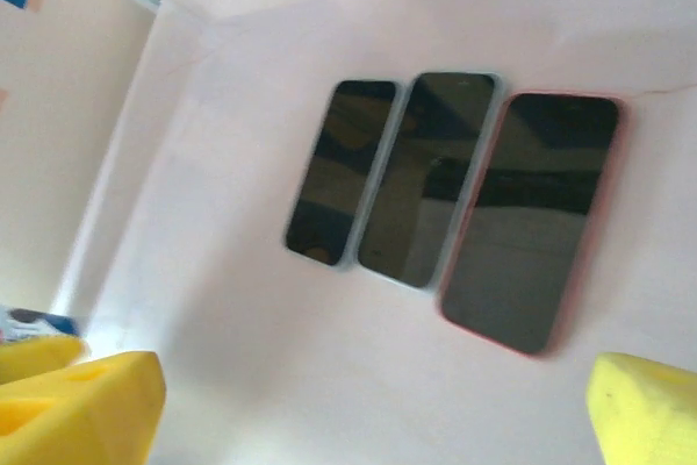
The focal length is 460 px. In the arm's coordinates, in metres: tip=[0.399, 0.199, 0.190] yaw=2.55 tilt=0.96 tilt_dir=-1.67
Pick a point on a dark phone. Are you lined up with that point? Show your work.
Dark phone: at (447, 114)
Going straight down, the gripper lands at: (570, 375)
Gap right in the picture ~ -0.054 m
Gap up in the picture ~ 0.167 m
Picture right, in the arm's axes = (cos(yaw), sin(yaw)) = (cos(2.55), sin(2.55)) = (-0.830, 0.558)
Picture up, in the arm's axes = (-sin(yaw), cos(yaw)) = (-0.558, -0.830)
Move = gap right * picture right + gap up * picture up = -0.054 * (-0.830, 0.558) + 0.167 * (-0.558, -0.830) = (-0.048, -0.169) m
Goal = tip + move = (0.399, 0.199) + (-0.048, -0.169) = (0.351, 0.030) m
Distance to move = sqrt((-0.048)**2 + (-0.169)**2) = 0.176 m
Lined up (within 0.02 m)? 0.176 >= 0.02, so no
